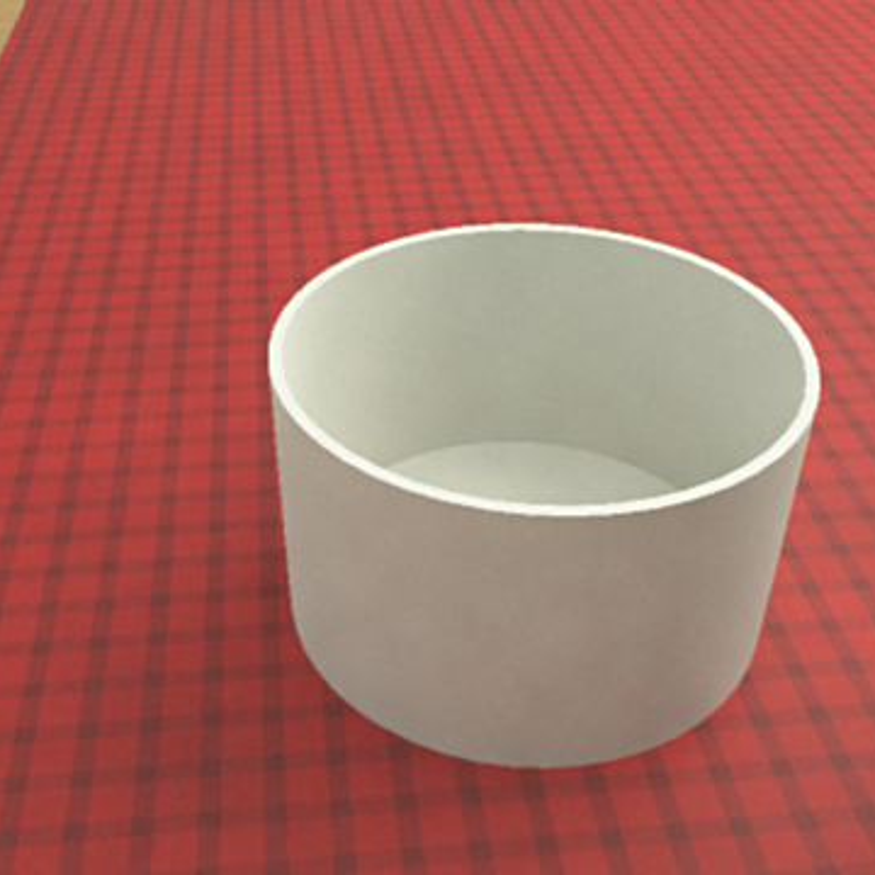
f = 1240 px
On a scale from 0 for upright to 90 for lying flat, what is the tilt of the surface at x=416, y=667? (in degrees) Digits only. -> 1
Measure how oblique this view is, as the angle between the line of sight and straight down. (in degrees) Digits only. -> 54
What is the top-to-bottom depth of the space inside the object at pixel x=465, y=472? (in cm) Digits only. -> 7.3
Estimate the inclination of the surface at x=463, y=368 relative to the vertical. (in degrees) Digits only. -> 1
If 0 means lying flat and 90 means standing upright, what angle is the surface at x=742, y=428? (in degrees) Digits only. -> 89
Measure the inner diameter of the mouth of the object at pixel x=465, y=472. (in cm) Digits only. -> 12.5
